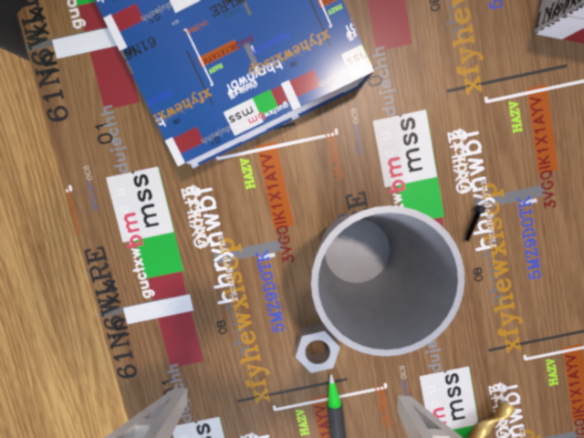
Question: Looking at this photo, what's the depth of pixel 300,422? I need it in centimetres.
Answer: 25.4 centimetres

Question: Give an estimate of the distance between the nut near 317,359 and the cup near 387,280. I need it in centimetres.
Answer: 7.2 centimetres

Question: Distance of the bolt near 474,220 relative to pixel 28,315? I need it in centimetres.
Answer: 103.1 centimetres

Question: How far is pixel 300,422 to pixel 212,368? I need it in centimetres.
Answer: 7.3 centimetres

